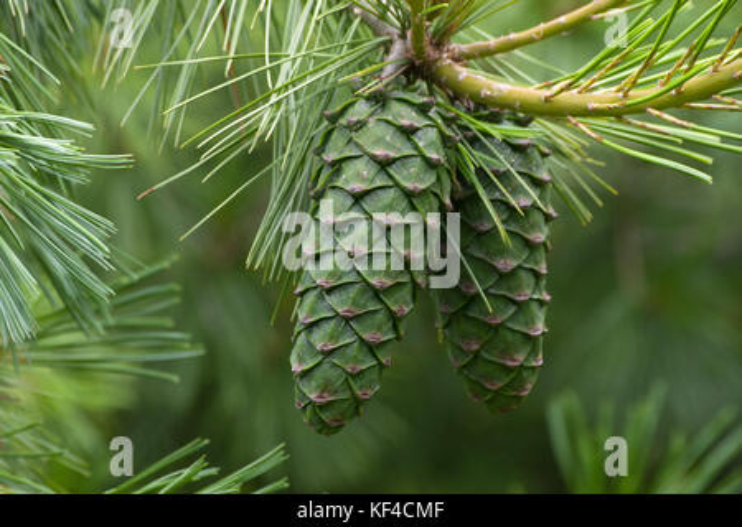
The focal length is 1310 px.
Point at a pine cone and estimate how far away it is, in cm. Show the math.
Location: (360, 297)
Edges: (324, 432), (399, 93)
Size in the image = √((399 - 324)² + (432 - 93)²) = 347 px
Actual size ≈ 10.8 cm
Distance from the camera = focal length × actual size / size in the image = 1310 × 10.8 / 347 = 40.8 cm
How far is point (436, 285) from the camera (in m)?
0.437
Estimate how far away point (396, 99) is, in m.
0.417
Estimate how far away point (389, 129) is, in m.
0.410
